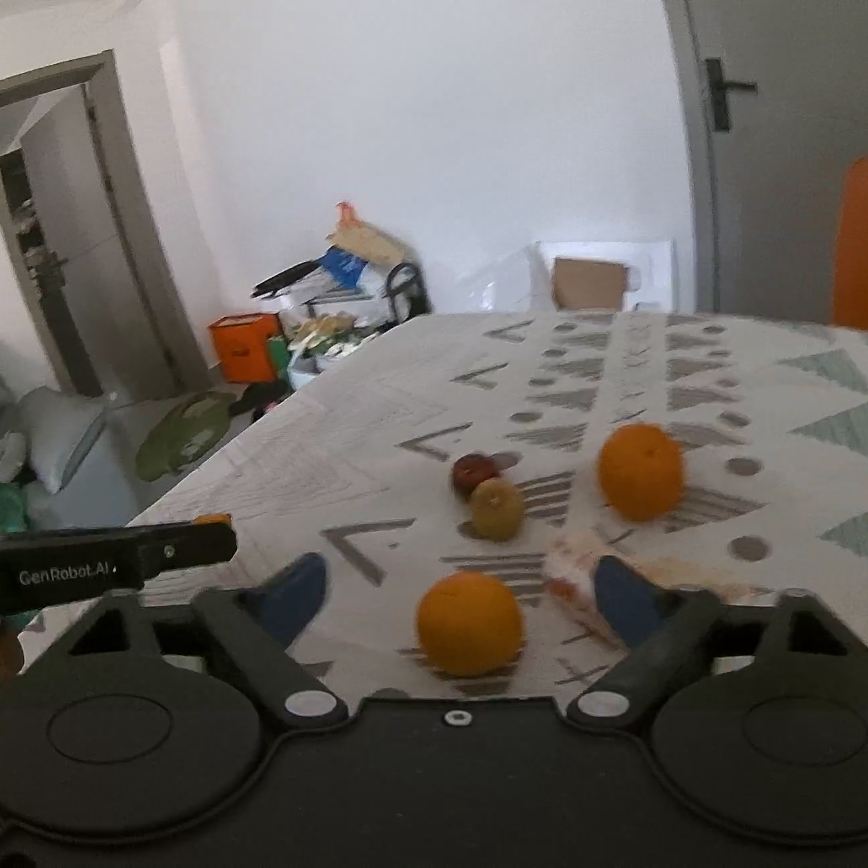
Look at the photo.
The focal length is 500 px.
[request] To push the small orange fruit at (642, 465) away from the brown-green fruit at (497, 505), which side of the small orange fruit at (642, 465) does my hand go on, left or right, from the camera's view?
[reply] left
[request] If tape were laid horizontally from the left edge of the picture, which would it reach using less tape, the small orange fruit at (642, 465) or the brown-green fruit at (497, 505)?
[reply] the brown-green fruit
